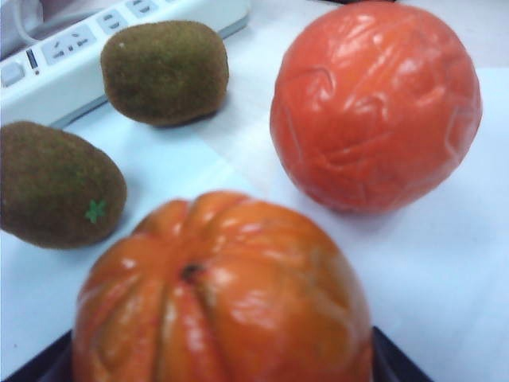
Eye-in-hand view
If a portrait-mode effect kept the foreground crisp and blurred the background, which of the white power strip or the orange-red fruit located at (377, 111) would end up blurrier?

the white power strip

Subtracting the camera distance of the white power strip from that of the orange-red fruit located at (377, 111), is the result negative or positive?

negative

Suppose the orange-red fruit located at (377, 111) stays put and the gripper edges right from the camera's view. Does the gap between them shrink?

yes

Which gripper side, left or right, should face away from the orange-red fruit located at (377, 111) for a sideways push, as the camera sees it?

left

